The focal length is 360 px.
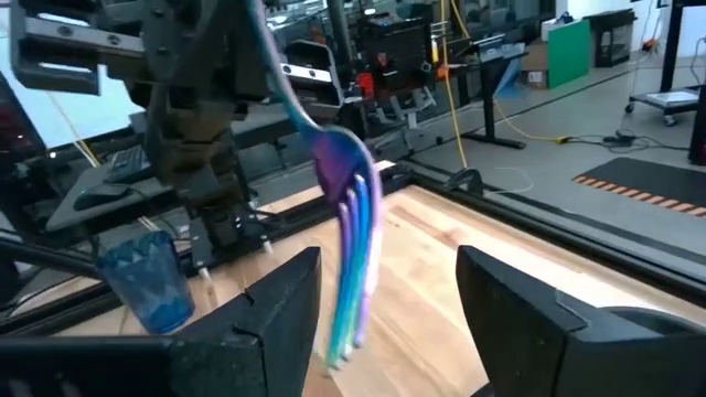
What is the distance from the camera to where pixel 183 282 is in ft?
1.577

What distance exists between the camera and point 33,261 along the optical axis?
0.494 metres

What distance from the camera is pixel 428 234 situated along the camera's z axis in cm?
54.8

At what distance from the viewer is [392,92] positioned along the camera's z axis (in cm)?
234.8

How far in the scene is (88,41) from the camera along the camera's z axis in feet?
0.609

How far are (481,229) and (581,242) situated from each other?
13.2 cm

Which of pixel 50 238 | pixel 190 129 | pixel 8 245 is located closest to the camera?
pixel 190 129

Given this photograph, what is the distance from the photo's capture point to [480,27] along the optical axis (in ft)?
12.674

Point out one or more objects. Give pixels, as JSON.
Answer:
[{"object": "fork", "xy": [344, 210]}]

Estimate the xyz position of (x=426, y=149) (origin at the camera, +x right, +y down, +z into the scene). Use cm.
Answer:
(66.3, -50.9, 359.6)

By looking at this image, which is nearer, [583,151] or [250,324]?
[250,324]

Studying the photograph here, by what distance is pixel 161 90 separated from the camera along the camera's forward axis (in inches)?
9.18

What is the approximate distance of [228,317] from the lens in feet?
0.205

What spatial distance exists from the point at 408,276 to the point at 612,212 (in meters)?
2.126

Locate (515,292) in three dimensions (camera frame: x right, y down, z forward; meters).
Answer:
(0.032, 0.019, 0.074)

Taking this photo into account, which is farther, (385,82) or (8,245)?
(385,82)

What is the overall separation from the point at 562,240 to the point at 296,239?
1.330ft

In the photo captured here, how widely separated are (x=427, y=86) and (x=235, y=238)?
2.116m
